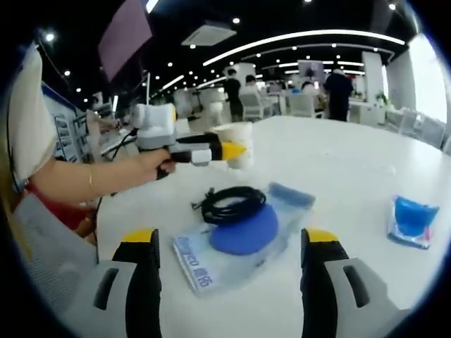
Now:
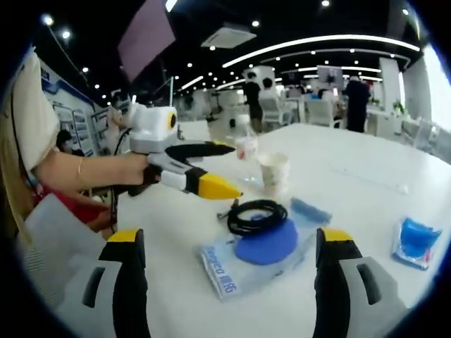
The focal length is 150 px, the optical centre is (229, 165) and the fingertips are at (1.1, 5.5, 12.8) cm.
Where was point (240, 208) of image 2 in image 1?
[215, 197]
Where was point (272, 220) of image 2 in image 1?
[249, 205]
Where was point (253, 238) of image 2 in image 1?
[229, 226]
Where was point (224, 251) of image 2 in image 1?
[198, 242]
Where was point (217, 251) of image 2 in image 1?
[191, 241]
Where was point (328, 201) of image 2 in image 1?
[311, 184]
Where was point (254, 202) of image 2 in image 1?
[230, 189]
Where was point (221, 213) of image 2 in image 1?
[196, 203]
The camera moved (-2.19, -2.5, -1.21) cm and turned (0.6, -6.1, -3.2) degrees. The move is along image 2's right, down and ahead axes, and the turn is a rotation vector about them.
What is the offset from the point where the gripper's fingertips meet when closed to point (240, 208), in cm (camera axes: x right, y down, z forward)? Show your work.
Same point in image 1: (215, 197)
Lens distortion: small
With the camera's turn undone = (215, 197) rotated by (-0.6, 6.1, 3.2) degrees = (229, 198)
Disparity in x = 229 - 240 = -11 px
Pixels from centre = 229 - 229 = 0 px
Depth = (focal length * move right - pixels from centre * move ahead) / disparity = (150 * (-2.19) - 0 * (-1.21)) / (-11) = (-328.5 - 0) / (-11) = -328.5 / (-11) = 29.9 cm
Right of the camera ~ 2.3 cm
Down from the camera ~ 8.8 cm
Offset = (right, down, depth) - fingertips = (2.3, 8.8, 29.9) - (1.1, 5.5, 12.8) = (1.2, 3.3, 17.1) cm
Between the fingers? no
